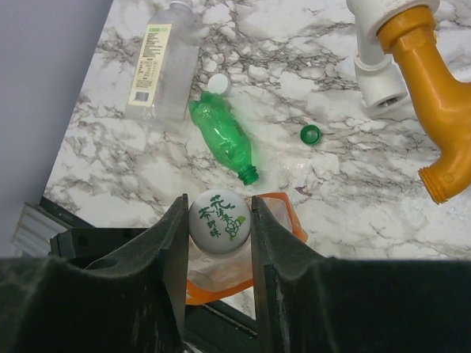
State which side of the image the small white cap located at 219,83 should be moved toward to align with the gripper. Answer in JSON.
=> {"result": "right"}
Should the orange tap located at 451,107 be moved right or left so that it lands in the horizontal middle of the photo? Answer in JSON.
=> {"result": "left"}
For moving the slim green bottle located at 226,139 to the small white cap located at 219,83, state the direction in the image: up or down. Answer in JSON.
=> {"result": "up"}
